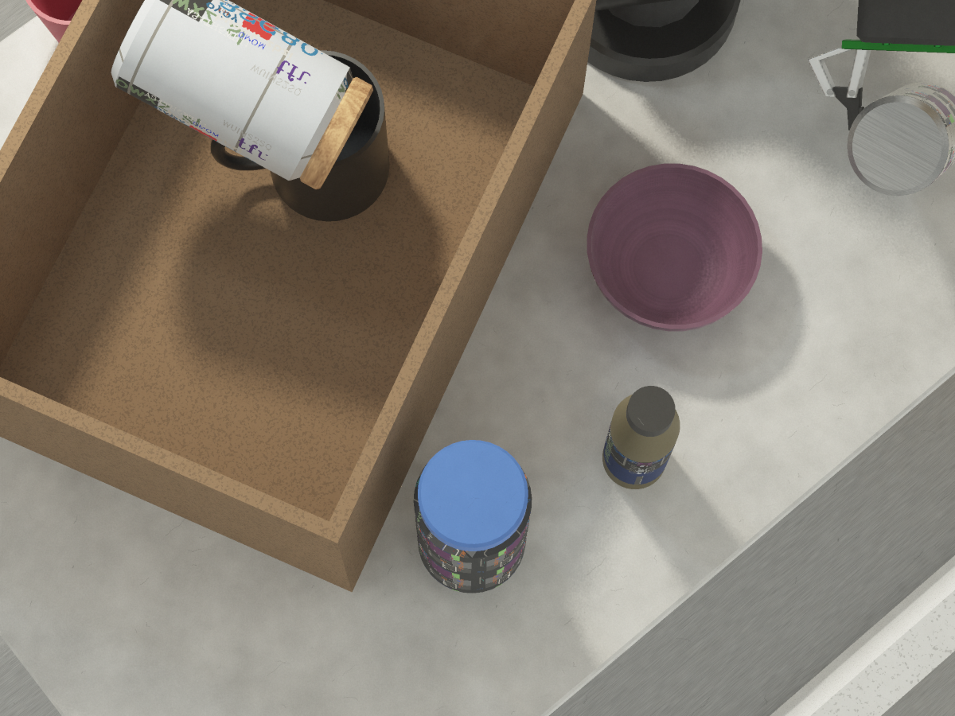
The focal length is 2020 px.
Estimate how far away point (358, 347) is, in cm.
141.2
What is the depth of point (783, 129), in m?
1.465
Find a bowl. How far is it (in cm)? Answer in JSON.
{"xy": [674, 247], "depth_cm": 143.4}
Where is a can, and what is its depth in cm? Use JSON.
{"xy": [904, 139], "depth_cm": 131.9}
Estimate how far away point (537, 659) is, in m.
1.355
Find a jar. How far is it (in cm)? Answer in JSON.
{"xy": [242, 84], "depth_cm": 125.9}
